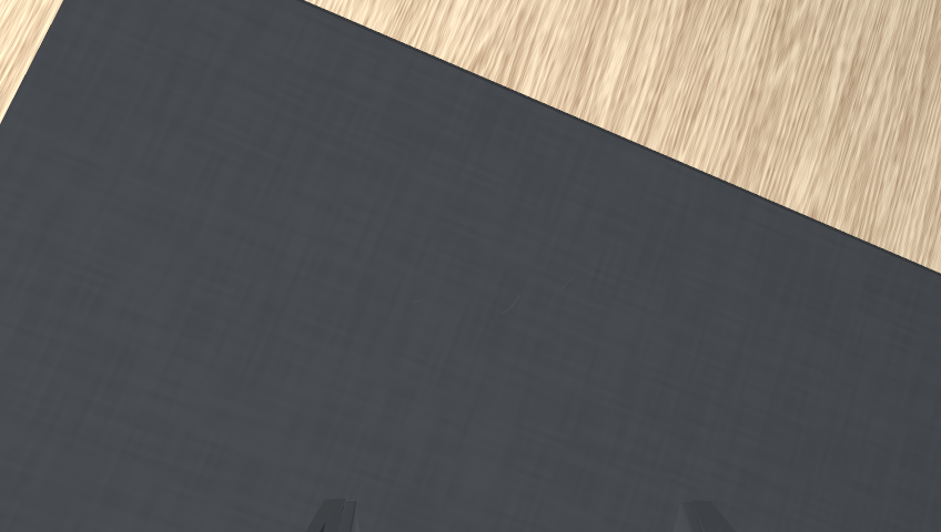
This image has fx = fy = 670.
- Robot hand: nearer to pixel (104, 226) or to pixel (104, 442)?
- Pixel (104, 442).
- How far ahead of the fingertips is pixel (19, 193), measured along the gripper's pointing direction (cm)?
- Around 7.8 cm.
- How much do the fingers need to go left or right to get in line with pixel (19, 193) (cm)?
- Left 13.3 cm.
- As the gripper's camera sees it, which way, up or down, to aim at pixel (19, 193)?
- Up.
